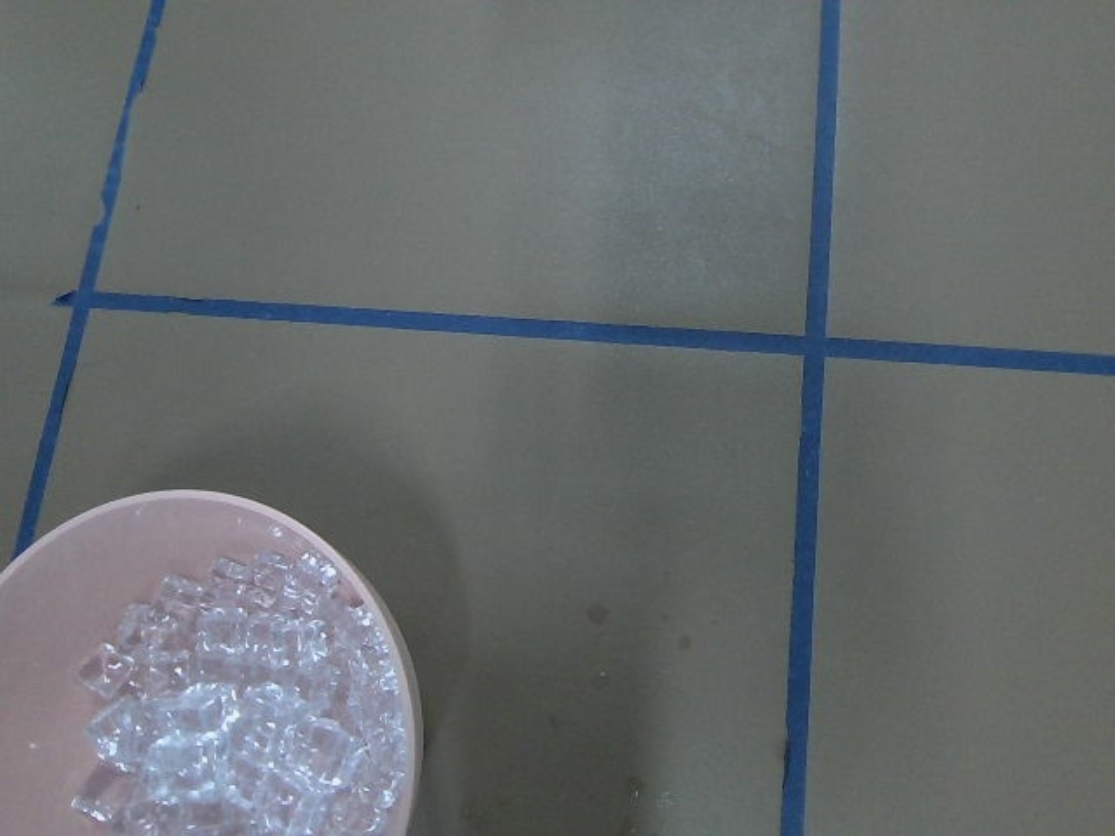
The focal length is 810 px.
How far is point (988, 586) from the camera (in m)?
0.37
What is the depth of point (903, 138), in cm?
42.5
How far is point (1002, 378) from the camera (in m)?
0.39
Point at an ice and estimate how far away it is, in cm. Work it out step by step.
Pixel: (107, 671)
Edge pixels: (91, 688), (123, 653)
Apparent size = sqrt((123 - 91)^2 + (688 - 653)^2) = 47 px
Actual size ≈ 2.1 cm
Distance from the camera = focal length * actual size / apparent size = 810 * 2.1 / 47 = 36.2 cm
